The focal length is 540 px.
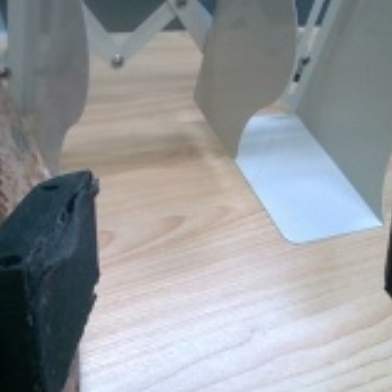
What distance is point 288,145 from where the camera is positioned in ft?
1.448

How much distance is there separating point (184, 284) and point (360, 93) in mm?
200

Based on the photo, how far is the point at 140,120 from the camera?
16.66 inches

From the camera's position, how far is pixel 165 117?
1.424ft

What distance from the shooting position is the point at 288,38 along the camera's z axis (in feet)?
0.988

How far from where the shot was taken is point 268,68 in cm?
32.3

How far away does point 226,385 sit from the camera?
28.2 centimetres

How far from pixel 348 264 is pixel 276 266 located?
5.3 cm

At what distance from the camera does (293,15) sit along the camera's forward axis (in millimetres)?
293

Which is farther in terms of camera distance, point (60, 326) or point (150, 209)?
point (150, 209)

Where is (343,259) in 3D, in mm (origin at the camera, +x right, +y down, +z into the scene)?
(100, 43, 366)

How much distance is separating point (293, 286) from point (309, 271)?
0.018 m

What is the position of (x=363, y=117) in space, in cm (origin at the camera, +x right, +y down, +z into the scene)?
(12.5, -5.8, 40.1)

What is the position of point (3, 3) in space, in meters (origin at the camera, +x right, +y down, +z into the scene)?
(-0.133, -0.133, 0.367)

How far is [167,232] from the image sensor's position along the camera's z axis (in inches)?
13.68

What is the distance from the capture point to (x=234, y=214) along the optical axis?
372 millimetres

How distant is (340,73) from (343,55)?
13 millimetres

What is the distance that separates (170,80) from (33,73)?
0.558 ft

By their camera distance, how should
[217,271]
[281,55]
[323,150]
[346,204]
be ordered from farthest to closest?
[323,150], [346,204], [217,271], [281,55]

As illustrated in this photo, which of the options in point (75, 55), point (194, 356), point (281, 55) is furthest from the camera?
point (281, 55)

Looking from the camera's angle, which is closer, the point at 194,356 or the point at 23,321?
the point at 23,321

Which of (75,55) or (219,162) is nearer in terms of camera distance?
(75,55)

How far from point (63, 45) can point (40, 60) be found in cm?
4.2
